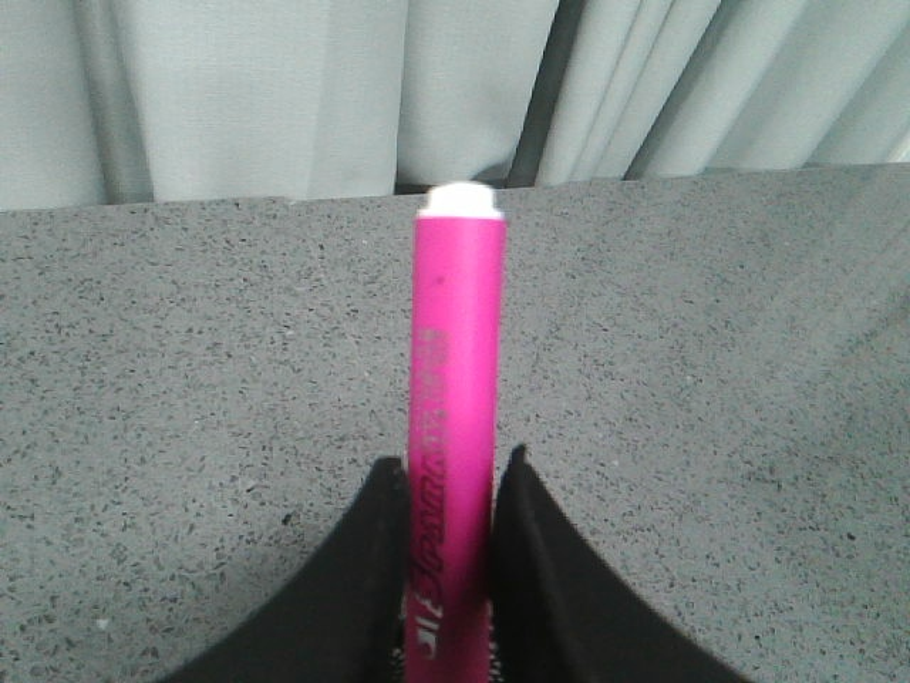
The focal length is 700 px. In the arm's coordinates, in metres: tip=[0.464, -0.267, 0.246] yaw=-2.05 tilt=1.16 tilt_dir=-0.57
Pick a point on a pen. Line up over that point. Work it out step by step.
Pen: pixel (455, 413)
Spot straight below the gripper: (453, 512)
Offset right in the image: about -0.005 m
Offset up in the image: about 0.002 m
Image right, in the arm's axes = (cos(yaw), sin(yaw)) = (cos(-2.05), sin(-2.05)) = (-0.461, -0.887)
Image up, in the arm's axes = (-sin(yaw), cos(yaw)) = (0.887, -0.461)
Move = offset right * image right + offset up * image up = -0.005 * (-0.461, -0.887) + 0.002 * (0.887, -0.461) = (0.004, 0.004) m
Target = tip + move = (0.464, -0.267) + (0.004, 0.004) = (0.468, -0.263) m
Distance to move = sqrt(0.004^2 + 0.004^2) = 0.006 m
Already lined up (within 0.02 m)? 0.006 < 0.02, so yes
